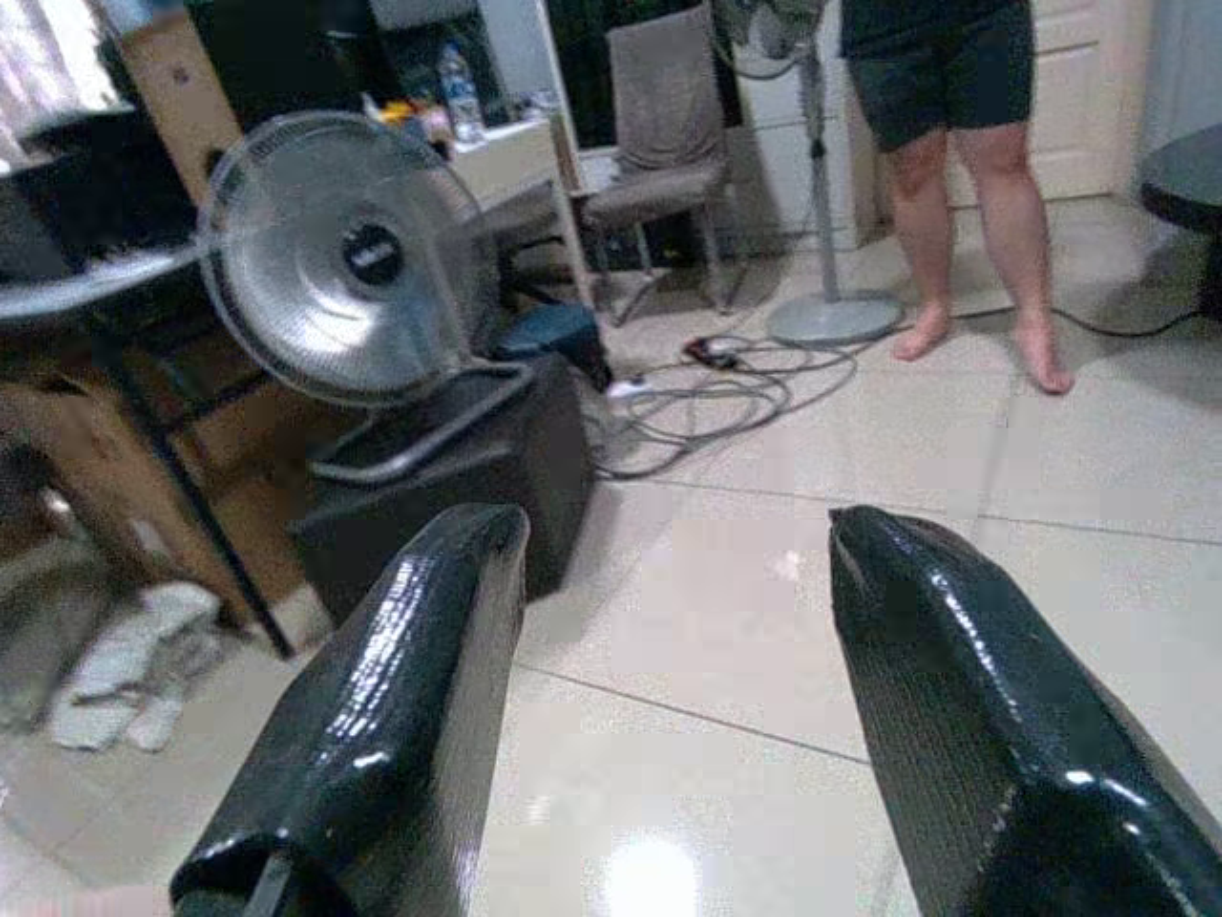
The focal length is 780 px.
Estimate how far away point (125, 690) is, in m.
1.210
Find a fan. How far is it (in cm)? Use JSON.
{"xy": [350, 262], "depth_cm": 109.3}
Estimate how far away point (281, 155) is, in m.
1.080
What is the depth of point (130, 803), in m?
1.079
